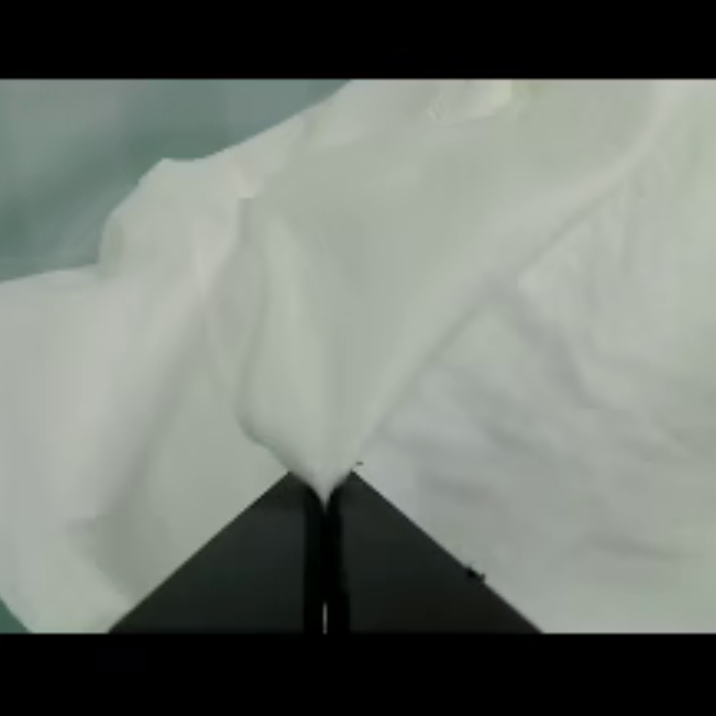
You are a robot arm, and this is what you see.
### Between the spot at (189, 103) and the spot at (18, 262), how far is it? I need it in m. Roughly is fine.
0.09 m or so.

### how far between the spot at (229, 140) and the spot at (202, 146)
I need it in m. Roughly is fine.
Just about 0.01 m.

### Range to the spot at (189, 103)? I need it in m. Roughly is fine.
I'd estimate 0.29 m.

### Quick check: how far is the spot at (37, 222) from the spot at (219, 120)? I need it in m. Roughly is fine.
Looks like 0.08 m.

